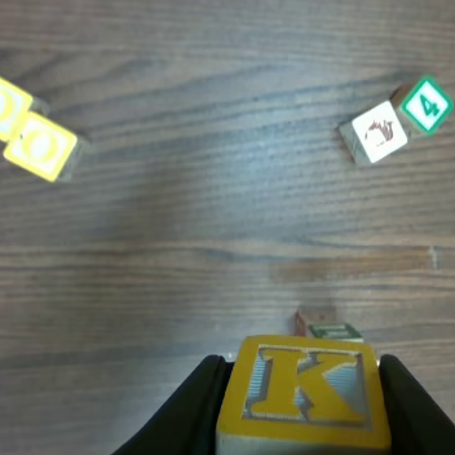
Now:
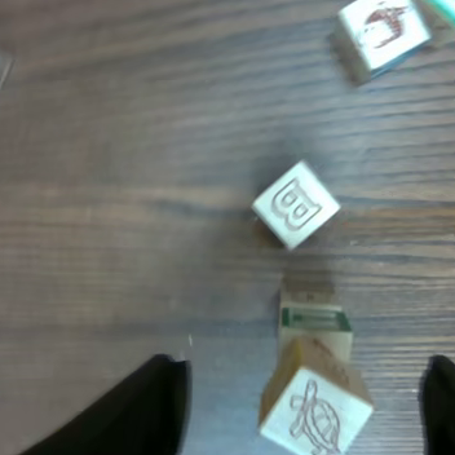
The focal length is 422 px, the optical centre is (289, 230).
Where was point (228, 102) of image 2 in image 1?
[261, 175]
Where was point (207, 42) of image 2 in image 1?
[246, 130]
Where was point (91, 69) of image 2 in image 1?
[155, 148]
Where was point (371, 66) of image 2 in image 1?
[371, 159]
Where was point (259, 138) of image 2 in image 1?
[283, 202]
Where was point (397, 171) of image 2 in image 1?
[380, 225]
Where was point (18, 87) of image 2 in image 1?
[95, 161]
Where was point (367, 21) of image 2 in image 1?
[369, 129]
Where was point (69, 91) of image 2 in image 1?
[137, 165]
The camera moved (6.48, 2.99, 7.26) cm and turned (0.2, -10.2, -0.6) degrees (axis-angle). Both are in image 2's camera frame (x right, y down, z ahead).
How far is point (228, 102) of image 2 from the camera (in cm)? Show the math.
In image 1: (261, 175)
Lens distortion: small
With the camera's turn undone = (261, 175) rotated by (-0.2, 10.2, 0.6) degrees = (337, 176)
Shift in x = 337 - 228 = 109 px
Pixels from centre = 337 - 289 = 48 px
Depth = (focal length * move right - pixels from centre * move ahead) / shift = (422 * 6.48 - 48 * 7.26) / 109 = (2734.56 - 348.48) / 109 = 2386.08 / 109 = 21.9 cm
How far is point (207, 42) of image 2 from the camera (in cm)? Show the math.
In image 1: (246, 130)
Lens distortion: small
With the camera's turn undone = (246, 130) rotated by (-0.2, 10.2, 0.6) degrees = (322, 132)
Shift in x = 322 - 207 = 115 px
Pixels from centre = 322 - 289 = 33 px
Depth = (focal length * move right - pixels from centre * move ahead) / shift = (422 * 6.48 - 33 * 7.26) / 115 = (2734.56 - 239.58) / 115 = 2494.98 / 115 = 21.7 cm
